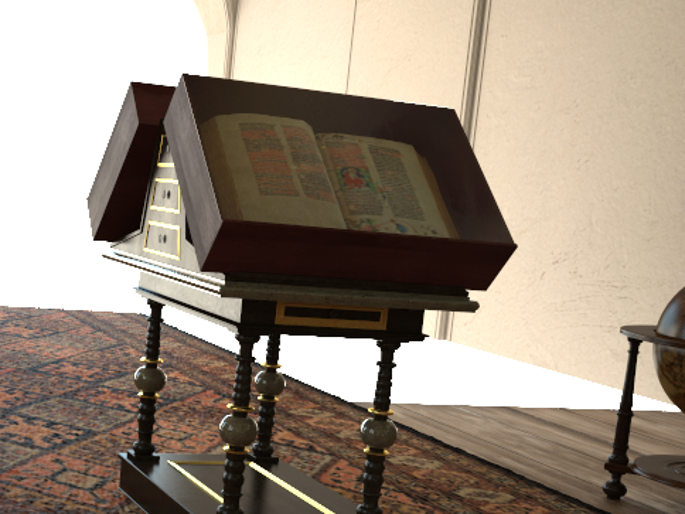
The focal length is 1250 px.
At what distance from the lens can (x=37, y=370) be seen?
934 centimetres

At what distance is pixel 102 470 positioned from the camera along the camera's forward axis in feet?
20.9

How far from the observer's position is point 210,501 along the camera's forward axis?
531 cm

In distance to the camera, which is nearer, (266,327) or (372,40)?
(266,327)

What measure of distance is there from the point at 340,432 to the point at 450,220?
3.49m

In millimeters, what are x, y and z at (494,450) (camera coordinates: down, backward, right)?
(1276, -8297, 995)

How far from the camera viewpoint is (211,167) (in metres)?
4.65

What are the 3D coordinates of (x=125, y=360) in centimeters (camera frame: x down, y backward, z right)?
(86, -1036, -182)

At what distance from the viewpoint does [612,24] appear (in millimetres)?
12679

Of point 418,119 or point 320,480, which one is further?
point 320,480

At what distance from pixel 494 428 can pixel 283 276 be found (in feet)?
15.6

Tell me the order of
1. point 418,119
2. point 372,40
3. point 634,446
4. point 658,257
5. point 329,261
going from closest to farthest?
point 329,261 < point 418,119 < point 634,446 < point 658,257 < point 372,40

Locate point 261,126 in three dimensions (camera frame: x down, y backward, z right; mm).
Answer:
(-505, -4925, -319)

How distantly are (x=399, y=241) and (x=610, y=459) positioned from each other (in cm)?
301

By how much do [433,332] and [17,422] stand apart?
8205mm

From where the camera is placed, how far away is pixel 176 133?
4976 mm

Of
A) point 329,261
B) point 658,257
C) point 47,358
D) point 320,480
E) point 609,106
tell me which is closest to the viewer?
point 329,261

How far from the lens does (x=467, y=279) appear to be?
510 cm

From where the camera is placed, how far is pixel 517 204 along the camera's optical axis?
13.8 metres

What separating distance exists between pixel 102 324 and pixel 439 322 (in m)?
4.22

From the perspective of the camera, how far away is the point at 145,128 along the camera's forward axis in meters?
5.47

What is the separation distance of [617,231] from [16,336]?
18.9 feet

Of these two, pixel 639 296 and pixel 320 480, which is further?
pixel 639 296
